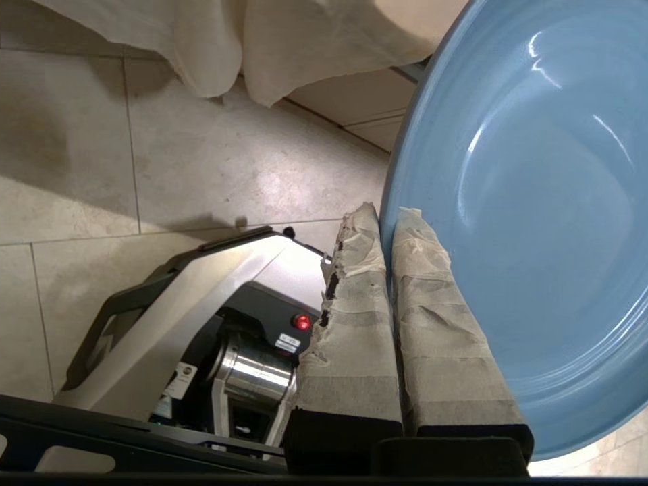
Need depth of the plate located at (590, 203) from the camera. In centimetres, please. 17.2 centimetres.
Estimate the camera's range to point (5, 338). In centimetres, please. 82.0 centimetres.
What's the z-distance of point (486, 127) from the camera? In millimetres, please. 150 millimetres.
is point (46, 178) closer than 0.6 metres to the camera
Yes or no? No.
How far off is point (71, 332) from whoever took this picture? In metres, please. 0.860 metres.
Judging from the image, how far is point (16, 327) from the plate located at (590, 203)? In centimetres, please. 94.9 centimetres.
